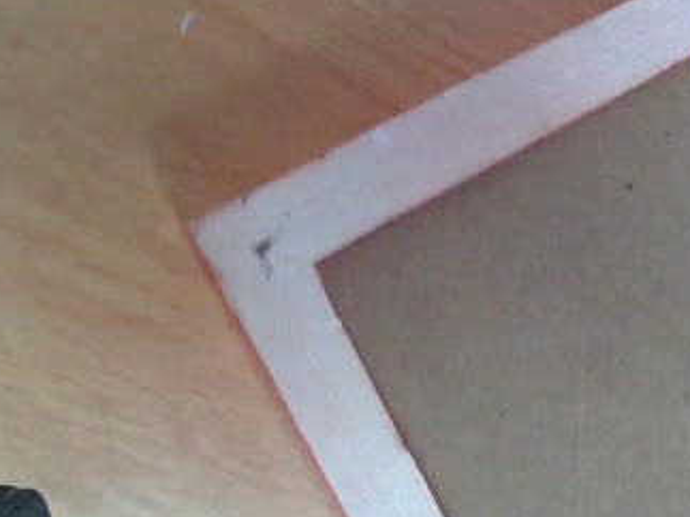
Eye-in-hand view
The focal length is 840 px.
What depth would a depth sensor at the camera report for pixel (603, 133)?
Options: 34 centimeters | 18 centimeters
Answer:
18 centimeters
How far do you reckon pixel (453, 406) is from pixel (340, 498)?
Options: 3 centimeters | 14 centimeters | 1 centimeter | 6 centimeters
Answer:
3 centimeters
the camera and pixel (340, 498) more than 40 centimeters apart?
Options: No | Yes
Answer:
No
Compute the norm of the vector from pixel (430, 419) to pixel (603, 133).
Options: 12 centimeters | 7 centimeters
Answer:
7 centimeters
